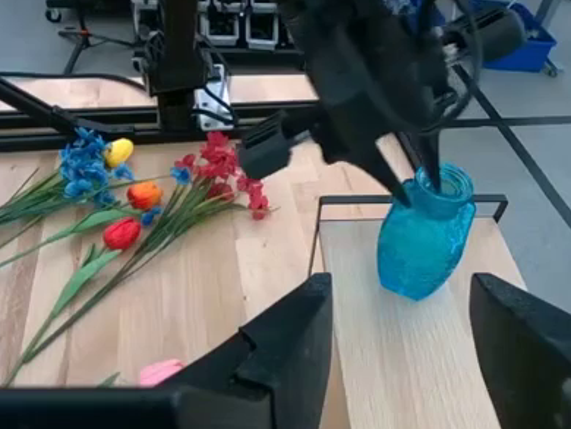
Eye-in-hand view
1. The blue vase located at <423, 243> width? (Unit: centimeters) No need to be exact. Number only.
7
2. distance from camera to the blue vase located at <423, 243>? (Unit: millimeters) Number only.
374
